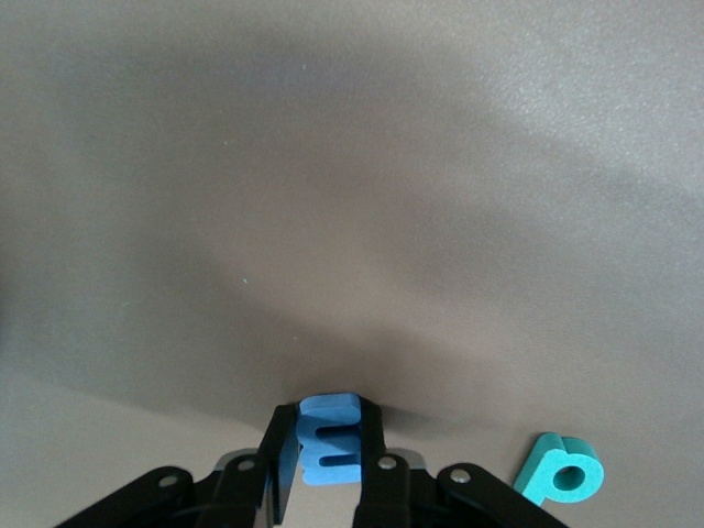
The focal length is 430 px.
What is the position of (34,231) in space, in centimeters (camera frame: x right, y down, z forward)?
(-10.7, -1.2, 14.1)

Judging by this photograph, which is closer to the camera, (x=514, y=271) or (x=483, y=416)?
(x=514, y=271)

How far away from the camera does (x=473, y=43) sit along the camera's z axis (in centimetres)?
11.0

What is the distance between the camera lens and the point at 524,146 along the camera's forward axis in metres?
0.12

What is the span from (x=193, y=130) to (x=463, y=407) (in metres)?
0.13

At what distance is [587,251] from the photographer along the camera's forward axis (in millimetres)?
127

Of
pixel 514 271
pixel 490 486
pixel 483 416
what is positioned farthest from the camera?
pixel 483 416

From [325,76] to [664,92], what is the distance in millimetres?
89

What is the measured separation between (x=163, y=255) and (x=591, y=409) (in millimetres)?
156

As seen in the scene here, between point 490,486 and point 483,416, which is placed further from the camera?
point 483,416

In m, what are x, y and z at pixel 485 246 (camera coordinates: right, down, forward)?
(0.040, -0.007, 0.129)

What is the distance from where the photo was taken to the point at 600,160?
0.385 ft

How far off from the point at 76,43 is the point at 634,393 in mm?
204

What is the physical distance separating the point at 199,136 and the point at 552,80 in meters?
0.10

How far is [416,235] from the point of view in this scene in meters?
0.13

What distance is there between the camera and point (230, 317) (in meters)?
0.15

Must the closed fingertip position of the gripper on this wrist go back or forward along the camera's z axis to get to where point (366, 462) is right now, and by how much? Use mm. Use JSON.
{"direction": "back", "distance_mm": 45}

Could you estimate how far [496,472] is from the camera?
16.2 cm

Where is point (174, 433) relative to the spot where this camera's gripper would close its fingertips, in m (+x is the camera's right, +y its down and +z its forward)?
(-0.062, 0.004, 0.004)

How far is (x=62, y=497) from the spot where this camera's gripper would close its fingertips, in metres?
0.13

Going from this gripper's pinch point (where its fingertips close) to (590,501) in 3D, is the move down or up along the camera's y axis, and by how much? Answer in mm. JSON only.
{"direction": "down", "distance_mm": 28}

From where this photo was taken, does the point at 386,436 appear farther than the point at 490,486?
Yes

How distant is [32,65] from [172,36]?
43mm

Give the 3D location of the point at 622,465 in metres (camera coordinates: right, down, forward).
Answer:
(0.098, 0.073, 0.156)

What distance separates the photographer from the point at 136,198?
0.437 ft

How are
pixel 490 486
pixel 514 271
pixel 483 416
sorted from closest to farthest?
1. pixel 490 486
2. pixel 514 271
3. pixel 483 416

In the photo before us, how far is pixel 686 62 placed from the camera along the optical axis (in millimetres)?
107
